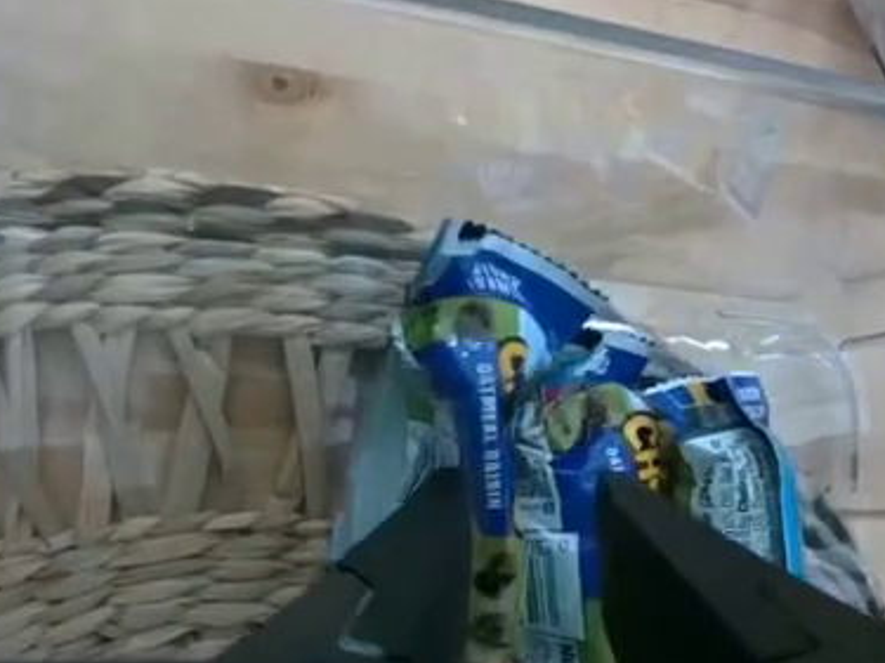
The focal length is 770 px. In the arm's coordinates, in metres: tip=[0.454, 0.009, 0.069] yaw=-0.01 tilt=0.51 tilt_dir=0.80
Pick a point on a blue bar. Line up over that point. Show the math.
Blue bar: pixel (501, 385)
Where the gripper would land: (512, 492)
Gap right in the picture ≈ -0.001 m
Gap up in the picture ≈ 0.016 m
Picture right, in the arm's axes = (cos(yaw), sin(yaw)) = (cos(-0.01), sin(-0.01)) = (1.000, -0.010)
Picture up, in the arm's axes = (-sin(yaw), cos(yaw)) = (0.010, 1.000)
Move = gap right × picture right + gap up × picture up = -0.001 × (1.000, -0.010) + 0.016 × (0.010, 1.000) = (-0.001, 0.016) m
Target = tip + move = (0.454, 0.009) + (-0.001, 0.016) = (0.453, 0.025) m
Length of the move = √((-0.001)² + 0.016²) = 0.016 m
Lined up already (within 0.02 m)? 0.016 < 0.02, so yes
